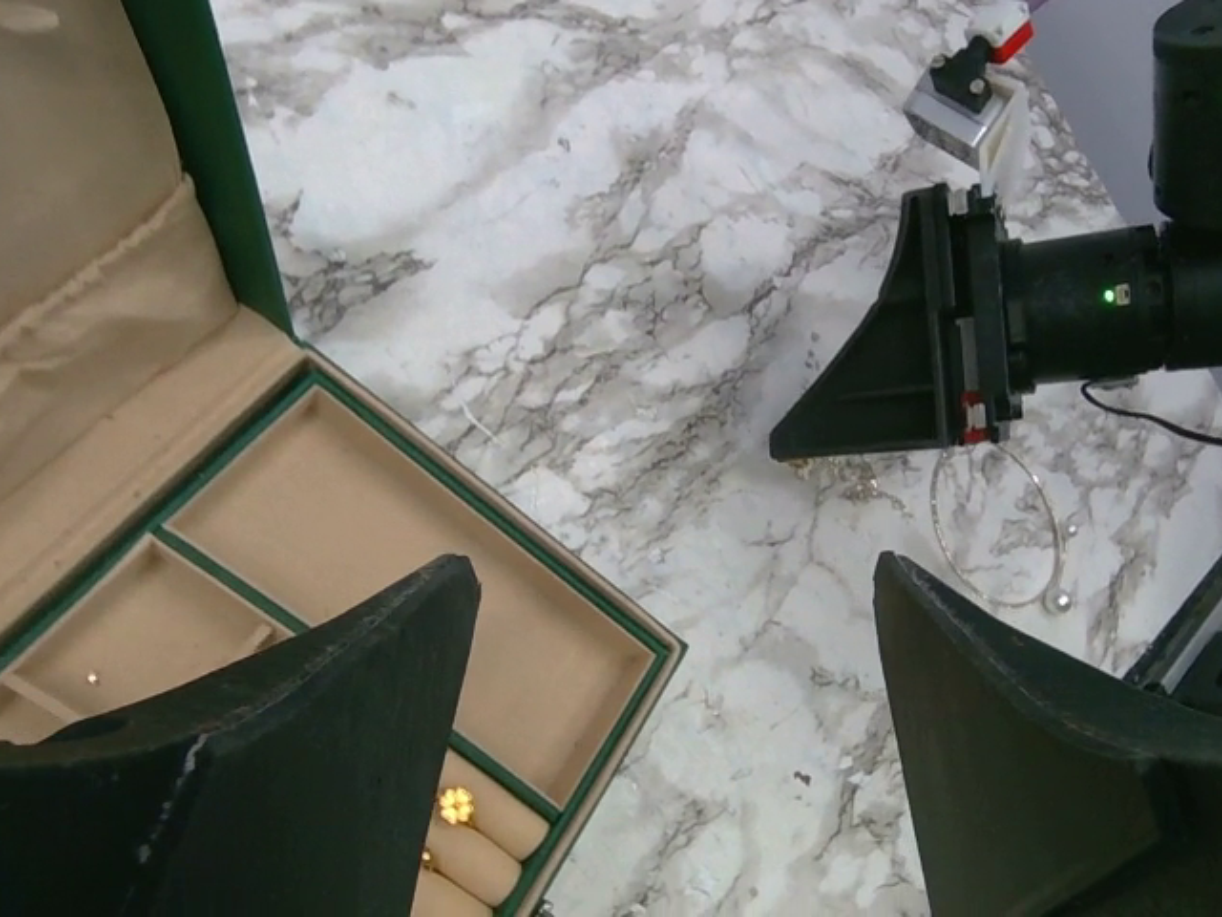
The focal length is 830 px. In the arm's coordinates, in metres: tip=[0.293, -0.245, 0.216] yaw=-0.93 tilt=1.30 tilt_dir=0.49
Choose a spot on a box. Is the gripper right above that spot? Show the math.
Box: pixel (167, 491)
Spot straight below the gripper: (431, 693)
Gap right in the picture ≈ -0.094 m
Gap up in the picture ≈ 0.044 m
Picture right, in the arm's axes = (cos(yaw), sin(yaw)) = (cos(-0.93), sin(-0.93)) = (0.598, -0.802)
Picture up, in the arm's axes = (-sin(yaw), cos(yaw)) = (0.802, 0.598)
Move = gap right * picture right + gap up * picture up = -0.094 * (0.598, -0.802) + 0.044 * (0.802, 0.598) = (-0.021, 0.102) m
New position = tip + move = (0.293, -0.245) + (-0.021, 0.102) = (0.272, -0.143) m
Length of the move = sqrt((-0.021)^2 + 0.102^2) = 0.104 m
Lined up (within 0.02 m)? 0.104 >= 0.02, so no
